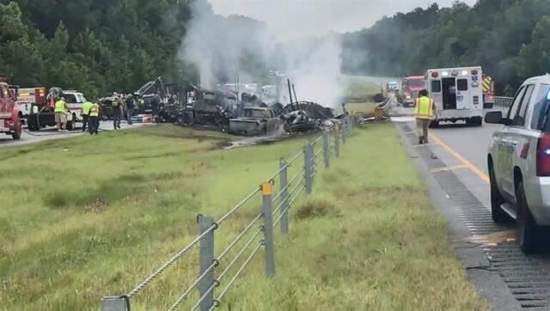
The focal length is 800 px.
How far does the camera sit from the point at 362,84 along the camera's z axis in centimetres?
5469

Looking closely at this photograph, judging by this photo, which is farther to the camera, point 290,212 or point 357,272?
point 290,212

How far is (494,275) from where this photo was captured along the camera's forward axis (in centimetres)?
722

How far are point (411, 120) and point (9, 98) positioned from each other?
69.0 ft

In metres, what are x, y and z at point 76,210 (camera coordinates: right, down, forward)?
(-3.35, 0.92, 13.58)

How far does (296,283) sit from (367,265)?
0.94m

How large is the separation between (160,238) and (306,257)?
2914mm

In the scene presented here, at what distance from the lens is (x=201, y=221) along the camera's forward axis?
5012 mm

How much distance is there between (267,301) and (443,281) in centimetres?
162

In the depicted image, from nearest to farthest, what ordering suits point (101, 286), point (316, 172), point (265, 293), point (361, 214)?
1. point (265, 293)
2. point (101, 286)
3. point (361, 214)
4. point (316, 172)

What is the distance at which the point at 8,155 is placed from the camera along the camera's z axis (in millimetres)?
23891

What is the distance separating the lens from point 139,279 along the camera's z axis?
25.2 ft

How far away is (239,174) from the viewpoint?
16.6 meters

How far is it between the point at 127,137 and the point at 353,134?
8.67 m

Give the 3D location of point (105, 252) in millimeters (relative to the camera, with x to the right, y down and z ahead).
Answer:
(-2081, 1186, 9836)

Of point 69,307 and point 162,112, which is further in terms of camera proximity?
point 162,112

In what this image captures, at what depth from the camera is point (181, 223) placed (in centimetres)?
1121

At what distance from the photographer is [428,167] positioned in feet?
57.5

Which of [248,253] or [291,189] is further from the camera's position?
[291,189]

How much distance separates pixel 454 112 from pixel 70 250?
25.7 metres

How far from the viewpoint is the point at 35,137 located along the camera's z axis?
111 ft

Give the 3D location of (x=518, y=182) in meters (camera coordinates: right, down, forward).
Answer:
(2.48, 0.28, 8.16)

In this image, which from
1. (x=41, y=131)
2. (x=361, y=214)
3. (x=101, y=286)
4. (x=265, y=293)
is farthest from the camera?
(x=41, y=131)
